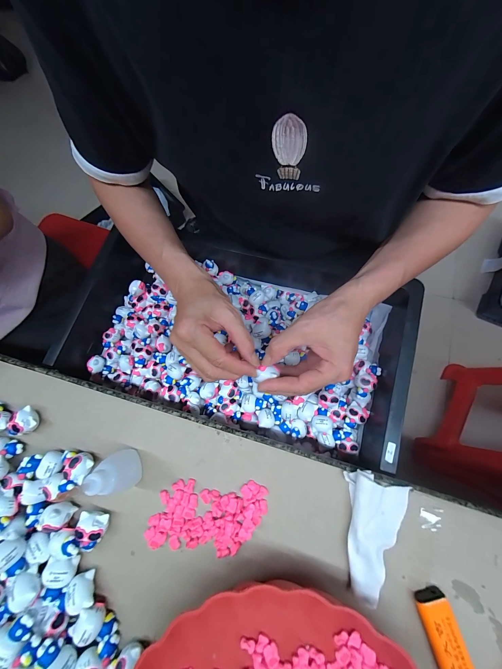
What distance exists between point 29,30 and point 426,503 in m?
0.516

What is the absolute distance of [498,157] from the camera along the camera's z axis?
206mm

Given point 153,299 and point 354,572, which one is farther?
point 153,299

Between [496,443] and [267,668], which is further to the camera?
[496,443]

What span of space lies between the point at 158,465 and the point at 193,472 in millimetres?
38

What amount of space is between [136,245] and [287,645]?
420 millimetres

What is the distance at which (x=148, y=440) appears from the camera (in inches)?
10.44

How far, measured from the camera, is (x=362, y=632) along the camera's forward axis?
20.0 centimetres

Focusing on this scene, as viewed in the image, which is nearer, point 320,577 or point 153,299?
point 320,577

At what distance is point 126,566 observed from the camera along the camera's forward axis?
23.5 centimetres

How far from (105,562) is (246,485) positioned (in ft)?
0.496

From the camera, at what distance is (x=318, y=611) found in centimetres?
21.1

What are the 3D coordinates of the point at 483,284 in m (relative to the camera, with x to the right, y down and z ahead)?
(0.916, -0.197, 0.980)

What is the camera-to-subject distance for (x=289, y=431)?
32.4cm

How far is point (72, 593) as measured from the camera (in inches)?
8.46

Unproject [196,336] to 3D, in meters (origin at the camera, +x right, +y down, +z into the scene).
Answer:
(-0.049, 0.001, 0.220)

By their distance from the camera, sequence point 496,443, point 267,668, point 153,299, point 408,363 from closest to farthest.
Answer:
point 267,668 → point 408,363 → point 153,299 → point 496,443

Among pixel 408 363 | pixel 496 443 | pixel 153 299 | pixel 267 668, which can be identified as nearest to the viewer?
pixel 267 668

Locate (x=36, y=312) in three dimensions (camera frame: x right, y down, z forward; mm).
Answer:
(-396, -40, 460)

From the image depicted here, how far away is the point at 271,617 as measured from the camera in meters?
0.214

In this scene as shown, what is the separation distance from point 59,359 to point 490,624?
0.517m

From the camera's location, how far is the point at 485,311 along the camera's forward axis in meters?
0.930

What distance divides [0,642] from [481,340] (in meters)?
1.313
